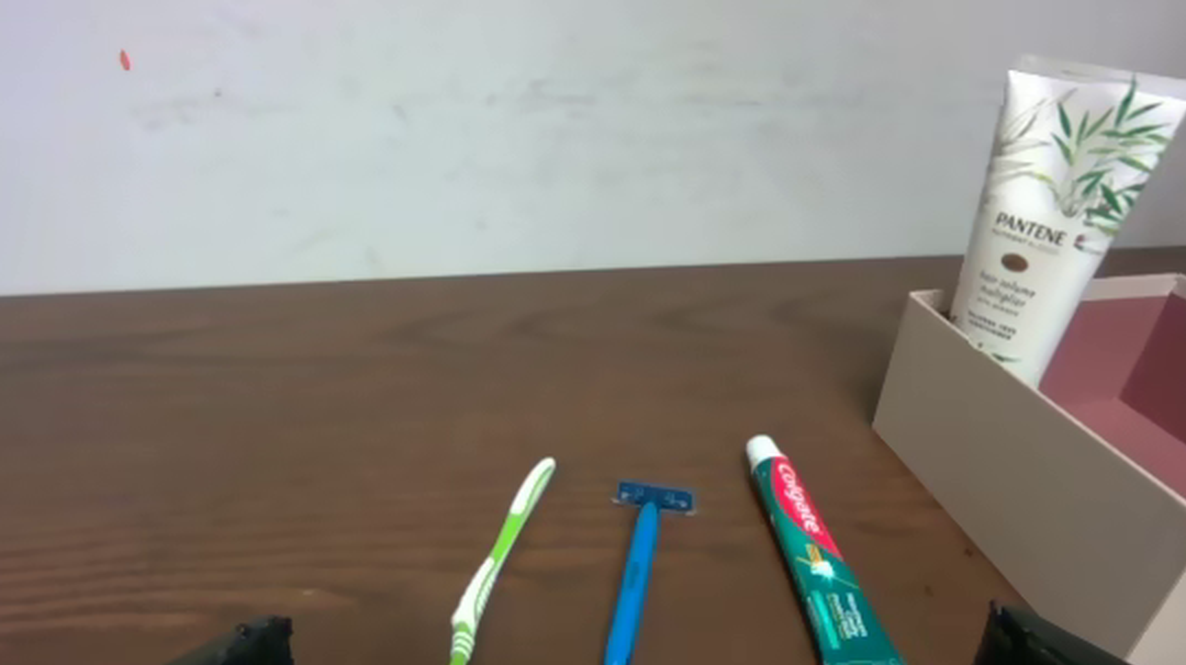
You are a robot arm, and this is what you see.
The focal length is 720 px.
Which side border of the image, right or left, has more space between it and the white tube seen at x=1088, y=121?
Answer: left
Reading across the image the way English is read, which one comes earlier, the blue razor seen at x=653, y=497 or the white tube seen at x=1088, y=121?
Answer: the blue razor
